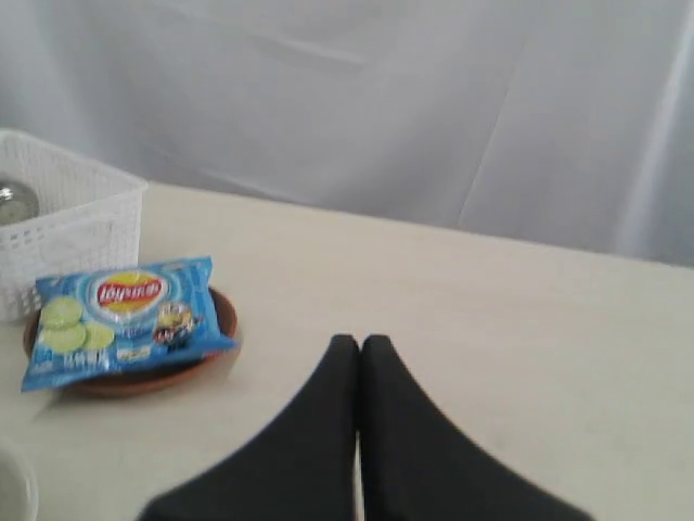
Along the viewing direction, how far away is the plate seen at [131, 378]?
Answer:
368 mm.
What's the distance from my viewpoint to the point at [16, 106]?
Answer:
916 mm.
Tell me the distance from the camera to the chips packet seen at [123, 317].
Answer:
378 mm.
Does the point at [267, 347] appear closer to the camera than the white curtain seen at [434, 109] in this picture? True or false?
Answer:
True.
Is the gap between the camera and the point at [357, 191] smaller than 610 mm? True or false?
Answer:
False.
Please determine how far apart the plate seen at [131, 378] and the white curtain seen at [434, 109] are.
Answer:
633 mm.
